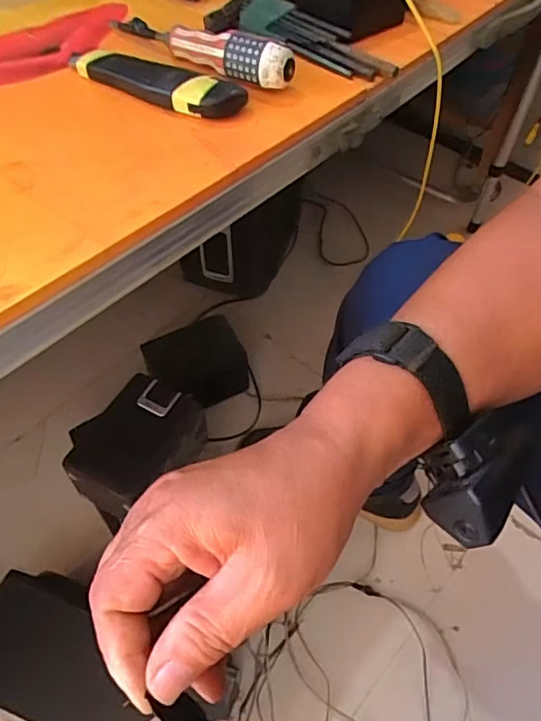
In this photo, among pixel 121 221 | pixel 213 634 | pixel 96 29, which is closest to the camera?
pixel 213 634

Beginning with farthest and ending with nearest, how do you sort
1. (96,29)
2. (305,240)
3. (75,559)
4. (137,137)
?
(305,240) > (75,559) > (96,29) > (137,137)

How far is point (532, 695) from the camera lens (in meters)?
0.649

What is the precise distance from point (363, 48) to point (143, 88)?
0.194m

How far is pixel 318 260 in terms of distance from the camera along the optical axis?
3.498ft

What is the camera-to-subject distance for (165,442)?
598 millimetres

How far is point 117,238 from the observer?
1.060ft

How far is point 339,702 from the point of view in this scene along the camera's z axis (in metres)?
0.636

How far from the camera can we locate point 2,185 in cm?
34.6

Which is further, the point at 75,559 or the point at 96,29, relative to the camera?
the point at 75,559

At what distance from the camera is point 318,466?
0.727 ft

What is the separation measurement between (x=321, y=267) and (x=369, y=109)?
24.55 inches

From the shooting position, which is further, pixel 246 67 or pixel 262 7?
pixel 262 7

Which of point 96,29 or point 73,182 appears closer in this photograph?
point 73,182

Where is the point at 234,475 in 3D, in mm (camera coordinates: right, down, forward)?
(-15, 47, 217)

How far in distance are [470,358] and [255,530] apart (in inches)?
5.30

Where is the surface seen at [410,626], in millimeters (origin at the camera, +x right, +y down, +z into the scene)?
(179, 339, 685)

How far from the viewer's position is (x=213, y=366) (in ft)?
2.898

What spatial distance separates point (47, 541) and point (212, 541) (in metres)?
0.628

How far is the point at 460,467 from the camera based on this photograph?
9.97 inches

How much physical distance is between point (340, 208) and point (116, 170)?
0.726 meters

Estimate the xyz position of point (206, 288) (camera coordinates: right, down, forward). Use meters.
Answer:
(-0.120, -0.136, 1.011)

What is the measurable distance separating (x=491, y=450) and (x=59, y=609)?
517mm
